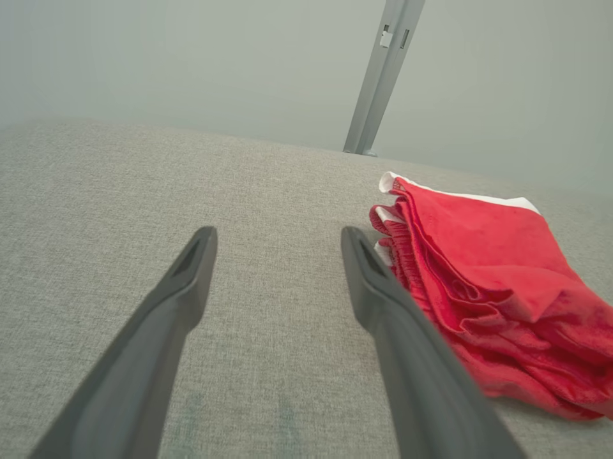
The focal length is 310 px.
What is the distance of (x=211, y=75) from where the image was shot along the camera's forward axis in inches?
22.44

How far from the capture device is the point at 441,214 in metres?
0.209

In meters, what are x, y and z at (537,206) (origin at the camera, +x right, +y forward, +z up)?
(0.268, 0.386, 0.026)

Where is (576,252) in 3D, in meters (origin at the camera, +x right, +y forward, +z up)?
(0.259, 0.321, -0.022)

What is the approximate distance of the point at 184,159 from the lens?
30.1 centimetres

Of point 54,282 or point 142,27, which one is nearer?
point 54,282

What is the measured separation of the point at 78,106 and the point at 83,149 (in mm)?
408

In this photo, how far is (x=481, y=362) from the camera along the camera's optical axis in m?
0.163

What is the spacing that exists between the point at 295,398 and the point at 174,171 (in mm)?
219

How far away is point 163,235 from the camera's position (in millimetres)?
214

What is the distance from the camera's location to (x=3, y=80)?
0.506 meters

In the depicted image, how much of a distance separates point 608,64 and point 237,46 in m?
0.734

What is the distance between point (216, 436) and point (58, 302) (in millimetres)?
114

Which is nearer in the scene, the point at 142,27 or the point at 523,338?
the point at 523,338

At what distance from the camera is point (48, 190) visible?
22.3 centimetres

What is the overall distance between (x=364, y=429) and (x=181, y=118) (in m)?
0.627

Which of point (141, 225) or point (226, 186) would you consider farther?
point (226, 186)

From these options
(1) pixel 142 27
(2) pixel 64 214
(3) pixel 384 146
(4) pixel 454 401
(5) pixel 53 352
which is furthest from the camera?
(3) pixel 384 146

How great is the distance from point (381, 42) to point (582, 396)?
1.960 feet

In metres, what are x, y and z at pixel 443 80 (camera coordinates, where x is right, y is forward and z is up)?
(0.271, 0.635, 0.296)

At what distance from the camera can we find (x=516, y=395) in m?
0.171

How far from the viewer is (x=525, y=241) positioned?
0.756ft

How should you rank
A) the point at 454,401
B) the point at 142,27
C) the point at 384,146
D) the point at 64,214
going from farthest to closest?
the point at 384,146, the point at 142,27, the point at 64,214, the point at 454,401
